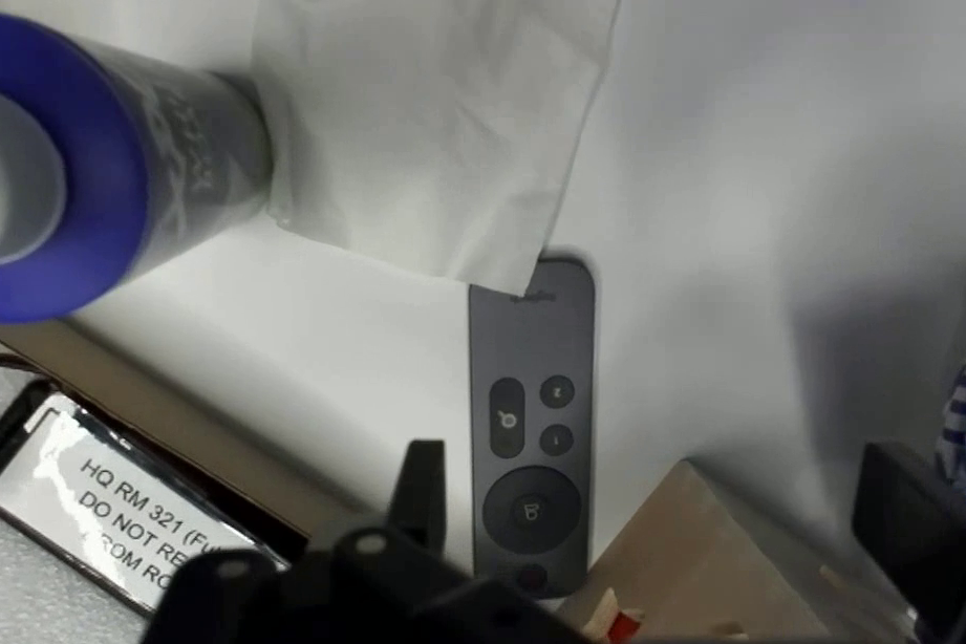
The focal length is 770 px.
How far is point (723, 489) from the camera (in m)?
0.304
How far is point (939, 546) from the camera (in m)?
0.130
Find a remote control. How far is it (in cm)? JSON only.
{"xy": [530, 420], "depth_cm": 29.1}
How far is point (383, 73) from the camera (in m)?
0.251
